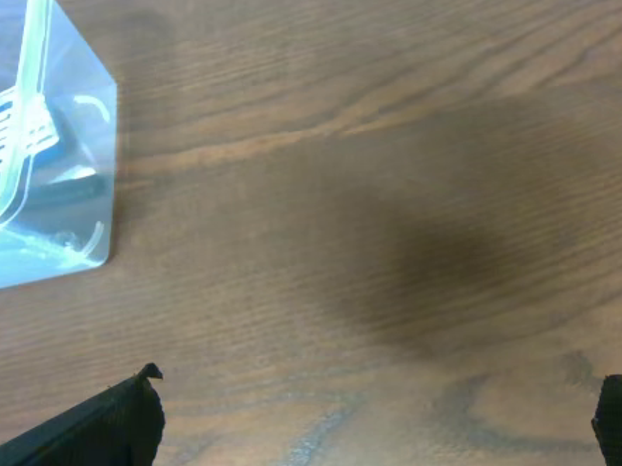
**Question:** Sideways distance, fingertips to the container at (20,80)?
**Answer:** 19.1 centimetres to the left

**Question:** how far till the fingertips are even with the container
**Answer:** About 18.4 centimetres

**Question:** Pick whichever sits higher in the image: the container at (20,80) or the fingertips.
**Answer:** The container at (20,80)

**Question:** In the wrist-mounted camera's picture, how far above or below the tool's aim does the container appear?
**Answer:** 5.2 centimetres up

